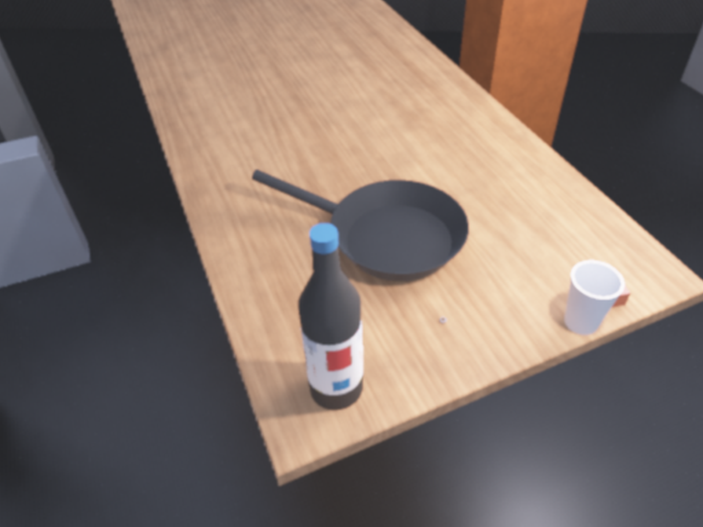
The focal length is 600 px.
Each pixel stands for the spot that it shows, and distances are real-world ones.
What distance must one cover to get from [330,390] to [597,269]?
0.43 m

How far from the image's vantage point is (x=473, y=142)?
4.134ft

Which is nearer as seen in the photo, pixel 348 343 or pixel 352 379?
pixel 348 343

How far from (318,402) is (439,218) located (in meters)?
0.43

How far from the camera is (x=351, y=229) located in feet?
3.53

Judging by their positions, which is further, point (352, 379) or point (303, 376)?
point (303, 376)

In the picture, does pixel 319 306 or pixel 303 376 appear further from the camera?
pixel 303 376

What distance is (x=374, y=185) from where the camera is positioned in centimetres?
110.1

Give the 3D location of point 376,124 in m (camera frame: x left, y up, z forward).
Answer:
(-0.056, 0.311, 1.316)

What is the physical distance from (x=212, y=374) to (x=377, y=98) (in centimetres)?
106.4

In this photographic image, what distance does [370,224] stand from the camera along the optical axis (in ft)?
3.55

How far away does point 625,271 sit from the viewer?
0.99 m

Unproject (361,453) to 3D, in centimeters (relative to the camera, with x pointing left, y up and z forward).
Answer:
(-3.0, -54.9, 175.2)

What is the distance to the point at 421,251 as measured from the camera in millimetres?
1033

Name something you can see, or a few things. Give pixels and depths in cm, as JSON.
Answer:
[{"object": "pan", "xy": [391, 226], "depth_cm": 107.9}, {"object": "bottle", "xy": [330, 326], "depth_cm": 69.7}, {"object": "cup", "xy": [586, 306], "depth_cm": 84.7}]

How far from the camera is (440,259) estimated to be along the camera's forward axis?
1.02 meters

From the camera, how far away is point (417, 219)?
1.09 meters

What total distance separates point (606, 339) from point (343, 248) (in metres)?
0.45
